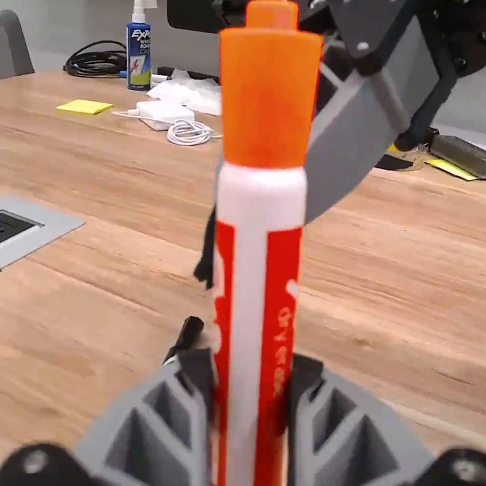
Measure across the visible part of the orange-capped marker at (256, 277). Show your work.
Actual size ≈ 1.7 cm
Edge pixels: (214, 276), (297, 279)
Size in pixels = √((297 - 214)² + (279 - 276)²) = 83 px
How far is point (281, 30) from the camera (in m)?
0.084
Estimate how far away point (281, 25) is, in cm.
8.6
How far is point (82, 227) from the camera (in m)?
0.505
